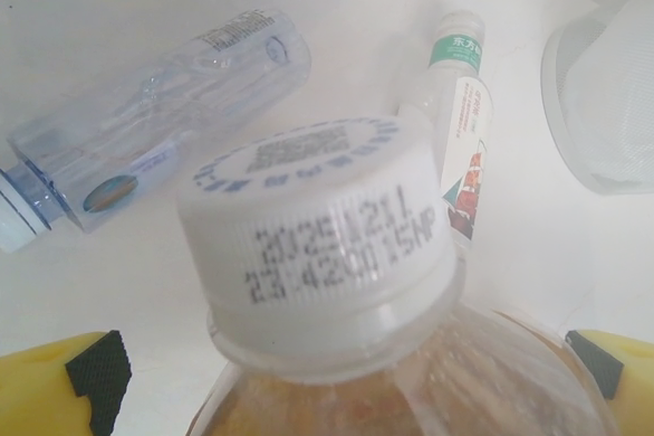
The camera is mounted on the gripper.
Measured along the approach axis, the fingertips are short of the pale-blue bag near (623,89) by 13.2 inches.
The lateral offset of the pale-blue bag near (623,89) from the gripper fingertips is 10.4 inches right.
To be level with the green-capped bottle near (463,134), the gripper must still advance 8.4 inches.
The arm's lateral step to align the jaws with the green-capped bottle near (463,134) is 3.3 inches right.
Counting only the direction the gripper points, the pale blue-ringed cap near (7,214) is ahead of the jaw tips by 3.3 inches.
